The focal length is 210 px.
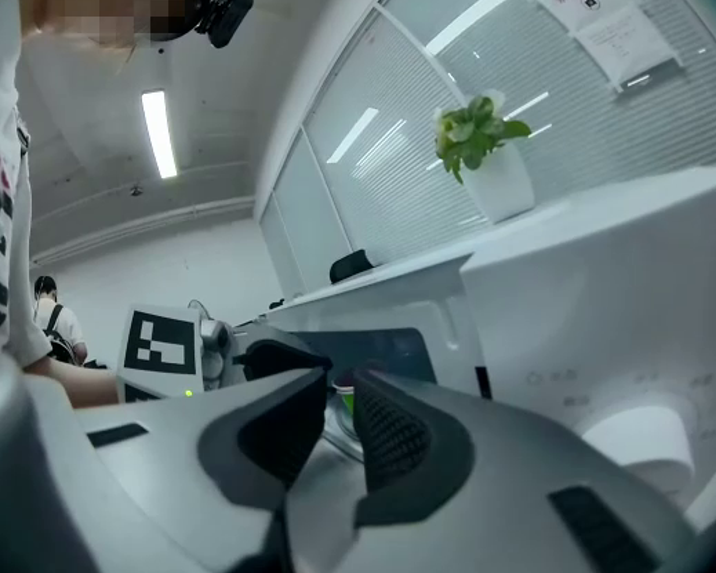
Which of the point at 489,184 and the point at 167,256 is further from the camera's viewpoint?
the point at 167,256

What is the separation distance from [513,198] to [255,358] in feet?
1.00

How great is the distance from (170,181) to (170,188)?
0.12m

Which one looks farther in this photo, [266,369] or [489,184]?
[266,369]

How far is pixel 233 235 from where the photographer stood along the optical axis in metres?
3.04

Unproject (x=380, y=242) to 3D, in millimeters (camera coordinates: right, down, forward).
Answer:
(142, -278, 1292)

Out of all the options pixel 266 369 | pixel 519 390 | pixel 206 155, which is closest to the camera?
pixel 519 390

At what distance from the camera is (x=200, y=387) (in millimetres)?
121

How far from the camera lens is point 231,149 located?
100.23 inches

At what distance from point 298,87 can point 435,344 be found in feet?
7.07

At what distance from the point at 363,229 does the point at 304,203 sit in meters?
0.84

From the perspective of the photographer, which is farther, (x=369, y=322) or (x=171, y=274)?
(x=171, y=274)

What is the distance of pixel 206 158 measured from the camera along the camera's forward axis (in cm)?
245.7

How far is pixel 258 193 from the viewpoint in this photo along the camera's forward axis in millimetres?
2721

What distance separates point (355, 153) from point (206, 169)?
104.17 inches

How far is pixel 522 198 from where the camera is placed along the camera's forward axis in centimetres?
16.5

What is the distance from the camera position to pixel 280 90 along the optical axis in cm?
148.1

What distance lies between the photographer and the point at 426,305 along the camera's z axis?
0.11 meters

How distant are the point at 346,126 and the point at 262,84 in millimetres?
1796

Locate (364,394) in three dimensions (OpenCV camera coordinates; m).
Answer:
(0.004, 0.054, 0.100)

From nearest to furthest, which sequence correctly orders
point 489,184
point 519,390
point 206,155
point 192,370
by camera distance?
point 519,390 < point 192,370 < point 489,184 < point 206,155

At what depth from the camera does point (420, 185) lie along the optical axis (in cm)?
95.0

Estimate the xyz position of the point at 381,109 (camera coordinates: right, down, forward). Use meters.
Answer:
(0.144, -0.970, 0.916)
